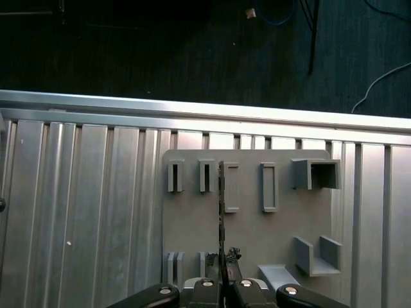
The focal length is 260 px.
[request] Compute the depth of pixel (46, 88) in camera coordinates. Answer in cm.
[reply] Close to 111.1 centimetres.
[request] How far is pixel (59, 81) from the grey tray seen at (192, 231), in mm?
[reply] Looks like 1107 millimetres.
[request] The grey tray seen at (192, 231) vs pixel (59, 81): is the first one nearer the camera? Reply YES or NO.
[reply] YES
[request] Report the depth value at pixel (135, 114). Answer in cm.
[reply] It's roughly 31.8 centimetres from the lens.
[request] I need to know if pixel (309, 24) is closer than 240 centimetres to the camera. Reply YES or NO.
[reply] YES
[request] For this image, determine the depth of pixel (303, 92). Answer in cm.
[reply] 113.5 centimetres from the camera.
